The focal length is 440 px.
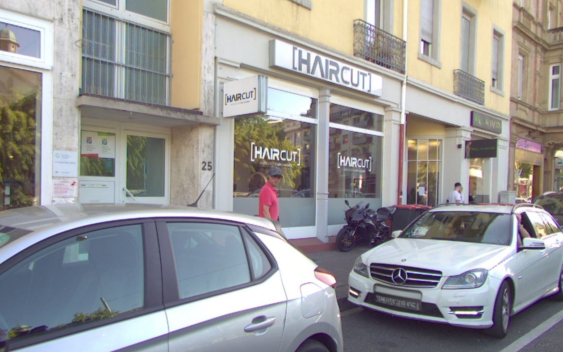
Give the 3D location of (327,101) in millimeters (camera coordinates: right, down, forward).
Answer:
(1003, -1626, 10382)

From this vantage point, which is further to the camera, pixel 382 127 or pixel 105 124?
pixel 382 127

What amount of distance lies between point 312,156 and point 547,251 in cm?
525

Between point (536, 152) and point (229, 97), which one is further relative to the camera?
point (536, 152)

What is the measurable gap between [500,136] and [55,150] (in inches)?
692

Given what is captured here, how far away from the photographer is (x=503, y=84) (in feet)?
62.6

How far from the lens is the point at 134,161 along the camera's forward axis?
29.8 ft

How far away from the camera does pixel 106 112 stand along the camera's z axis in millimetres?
6774

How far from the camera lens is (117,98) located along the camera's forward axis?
6.22 meters

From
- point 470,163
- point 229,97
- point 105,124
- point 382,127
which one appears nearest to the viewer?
point 105,124

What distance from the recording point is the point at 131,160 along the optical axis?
926cm

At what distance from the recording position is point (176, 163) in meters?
8.04

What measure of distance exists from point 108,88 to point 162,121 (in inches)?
41.5

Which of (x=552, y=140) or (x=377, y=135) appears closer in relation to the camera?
(x=377, y=135)

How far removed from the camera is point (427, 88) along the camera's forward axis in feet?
45.8

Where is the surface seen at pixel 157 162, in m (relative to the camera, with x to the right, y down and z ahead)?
(-2.45, -0.26, 8.51)

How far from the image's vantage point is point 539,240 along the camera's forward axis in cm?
587

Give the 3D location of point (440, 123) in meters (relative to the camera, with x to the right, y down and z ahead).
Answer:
(5.39, -1.73, 16.21)

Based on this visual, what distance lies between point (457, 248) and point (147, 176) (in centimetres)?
580

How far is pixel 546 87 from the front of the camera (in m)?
23.2

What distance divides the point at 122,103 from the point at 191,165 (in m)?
1.84

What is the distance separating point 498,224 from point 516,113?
14724 millimetres

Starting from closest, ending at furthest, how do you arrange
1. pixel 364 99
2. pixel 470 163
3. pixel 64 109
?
pixel 64 109, pixel 364 99, pixel 470 163
